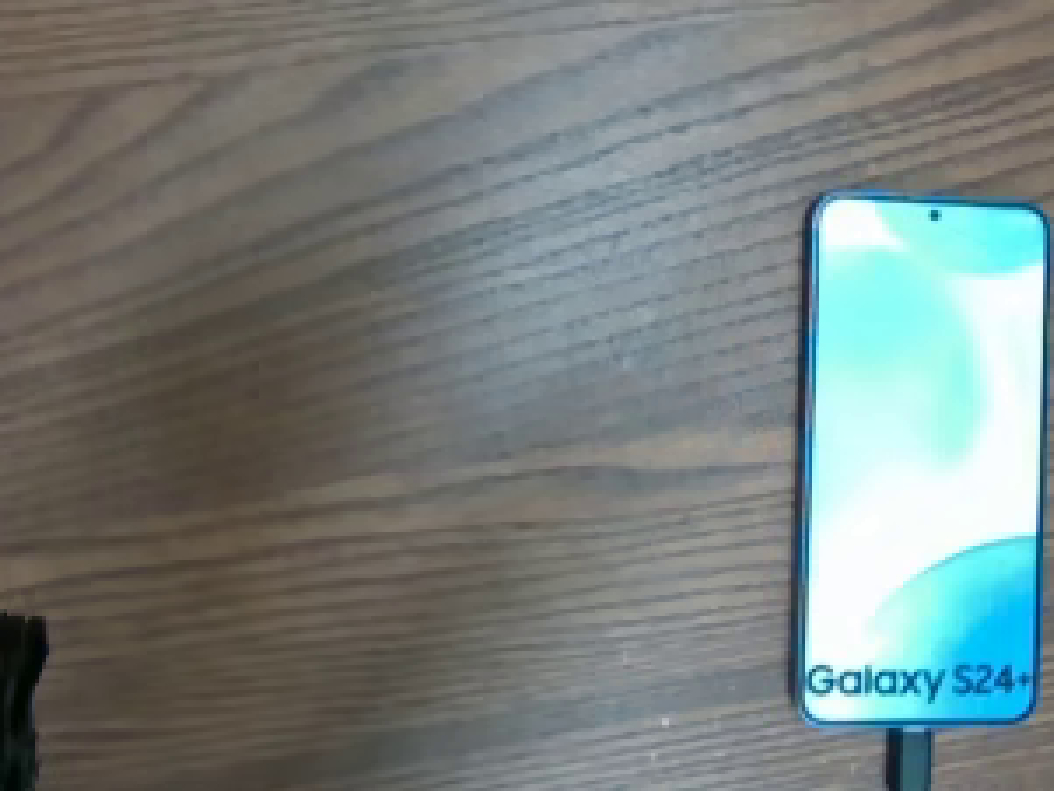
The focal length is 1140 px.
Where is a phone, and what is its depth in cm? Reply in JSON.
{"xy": [926, 264], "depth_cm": 34.0}
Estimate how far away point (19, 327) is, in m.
0.31
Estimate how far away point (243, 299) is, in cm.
32.1
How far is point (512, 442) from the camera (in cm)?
33.0
